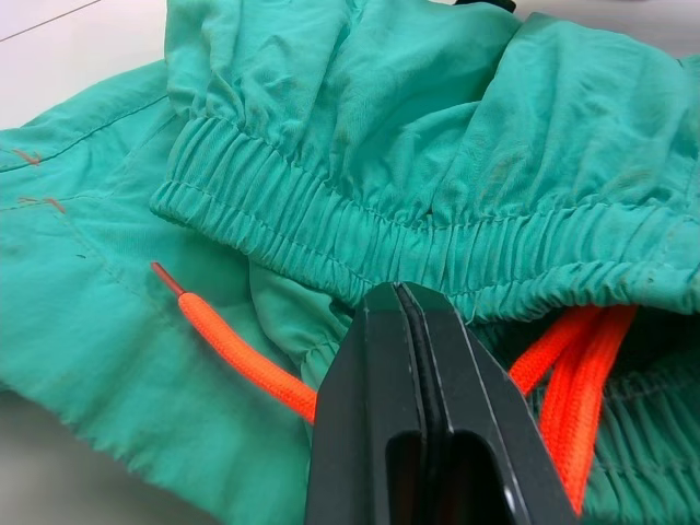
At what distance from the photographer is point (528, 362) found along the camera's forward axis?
80 millimetres

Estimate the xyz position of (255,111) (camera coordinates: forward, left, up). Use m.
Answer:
(0.103, 0.022, 0.036)

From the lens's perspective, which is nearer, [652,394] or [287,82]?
[652,394]

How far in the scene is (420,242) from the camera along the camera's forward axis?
0.340ft

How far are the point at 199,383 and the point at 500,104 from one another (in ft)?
0.320

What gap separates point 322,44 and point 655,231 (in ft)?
0.303

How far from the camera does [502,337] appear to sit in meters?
0.094

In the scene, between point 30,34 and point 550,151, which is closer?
point 550,151

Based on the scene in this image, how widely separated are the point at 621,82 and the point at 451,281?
0.235 ft

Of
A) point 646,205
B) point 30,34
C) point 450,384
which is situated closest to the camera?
point 450,384

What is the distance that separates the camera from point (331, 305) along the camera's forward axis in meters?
0.098

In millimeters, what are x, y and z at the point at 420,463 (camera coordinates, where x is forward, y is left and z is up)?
(56, -9, -26)

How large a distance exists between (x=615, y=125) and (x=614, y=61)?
28 mm

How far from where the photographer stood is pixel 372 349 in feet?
0.214

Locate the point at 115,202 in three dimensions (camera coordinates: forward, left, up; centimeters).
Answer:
(10.9, 5.8, 1.5)

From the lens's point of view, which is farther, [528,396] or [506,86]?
[506,86]

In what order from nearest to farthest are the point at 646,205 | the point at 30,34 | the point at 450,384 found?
the point at 450,384
the point at 646,205
the point at 30,34

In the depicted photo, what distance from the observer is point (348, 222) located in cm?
10.5

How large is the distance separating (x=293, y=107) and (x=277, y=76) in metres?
0.011

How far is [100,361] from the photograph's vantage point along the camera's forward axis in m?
0.079

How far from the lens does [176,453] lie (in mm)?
77

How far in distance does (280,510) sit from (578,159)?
0.316 feet

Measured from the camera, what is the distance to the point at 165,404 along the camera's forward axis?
8.0 cm
